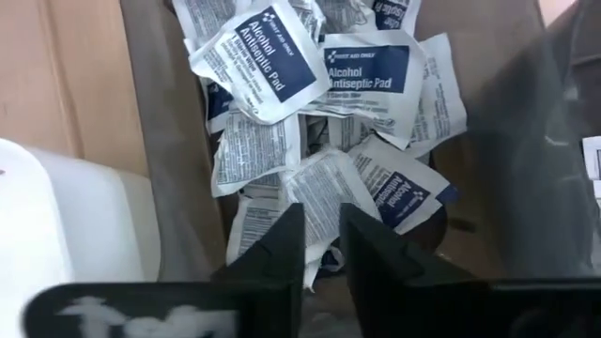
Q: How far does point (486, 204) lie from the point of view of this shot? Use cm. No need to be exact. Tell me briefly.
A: The distance from the camera to point (486, 204) is 13 centimetres.
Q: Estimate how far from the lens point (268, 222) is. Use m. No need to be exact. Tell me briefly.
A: Looking through the camera, point (268, 222) is about 0.15 metres away.
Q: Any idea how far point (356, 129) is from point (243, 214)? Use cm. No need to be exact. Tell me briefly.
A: A straight line from point (356, 129) to point (243, 214) would be 7 centimetres long.
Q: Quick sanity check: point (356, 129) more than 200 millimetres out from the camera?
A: no
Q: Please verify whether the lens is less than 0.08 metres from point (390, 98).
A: no
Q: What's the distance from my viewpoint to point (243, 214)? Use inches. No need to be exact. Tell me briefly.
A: From the viewpoint of this photo, point (243, 214) is 6 inches away.
